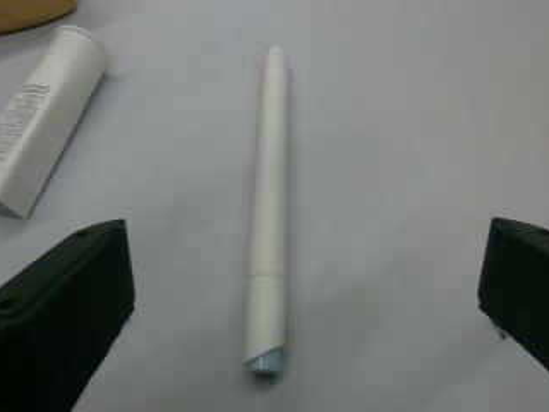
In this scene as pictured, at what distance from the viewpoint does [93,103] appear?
0.181 m

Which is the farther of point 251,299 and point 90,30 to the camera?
point 90,30

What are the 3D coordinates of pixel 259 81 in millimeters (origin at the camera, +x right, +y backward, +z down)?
(-7, -187, -62)

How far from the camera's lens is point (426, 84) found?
18.3 centimetres

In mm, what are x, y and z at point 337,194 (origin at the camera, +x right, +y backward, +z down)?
(25, -151, -5)

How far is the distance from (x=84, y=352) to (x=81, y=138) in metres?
0.126

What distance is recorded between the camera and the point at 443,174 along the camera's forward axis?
6.11 inches

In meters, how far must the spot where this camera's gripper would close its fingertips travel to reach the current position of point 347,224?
0.035

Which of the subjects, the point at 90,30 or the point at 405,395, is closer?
the point at 405,395

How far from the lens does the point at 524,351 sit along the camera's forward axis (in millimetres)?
119

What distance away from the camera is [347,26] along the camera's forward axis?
20.8 centimetres

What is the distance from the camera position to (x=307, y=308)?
12.7cm

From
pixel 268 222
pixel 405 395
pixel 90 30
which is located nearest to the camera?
pixel 405 395

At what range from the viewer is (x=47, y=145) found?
0.152m

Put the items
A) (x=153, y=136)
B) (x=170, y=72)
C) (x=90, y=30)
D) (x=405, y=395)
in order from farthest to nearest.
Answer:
1. (x=90, y=30)
2. (x=170, y=72)
3. (x=153, y=136)
4. (x=405, y=395)

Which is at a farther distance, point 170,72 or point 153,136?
point 170,72

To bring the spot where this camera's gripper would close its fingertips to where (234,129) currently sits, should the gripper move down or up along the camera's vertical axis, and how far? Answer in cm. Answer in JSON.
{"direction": "up", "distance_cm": 4.3}

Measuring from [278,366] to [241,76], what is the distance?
0.139 m

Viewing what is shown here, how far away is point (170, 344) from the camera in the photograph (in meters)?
0.122

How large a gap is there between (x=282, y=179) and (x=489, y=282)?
3.23 inches

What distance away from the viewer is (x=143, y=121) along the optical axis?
0.174 metres

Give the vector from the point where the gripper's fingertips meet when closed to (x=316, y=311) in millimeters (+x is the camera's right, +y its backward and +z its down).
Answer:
(4, -13, 28)

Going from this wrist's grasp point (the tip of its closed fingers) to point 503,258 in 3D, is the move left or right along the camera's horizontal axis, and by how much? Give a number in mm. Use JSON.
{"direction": "right", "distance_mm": 42}

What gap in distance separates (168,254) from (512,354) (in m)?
0.121

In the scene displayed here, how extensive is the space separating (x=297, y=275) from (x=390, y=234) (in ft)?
0.128

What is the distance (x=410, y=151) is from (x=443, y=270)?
0.055 m

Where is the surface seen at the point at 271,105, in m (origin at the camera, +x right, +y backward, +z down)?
(-0.001, -0.168, -0.045)
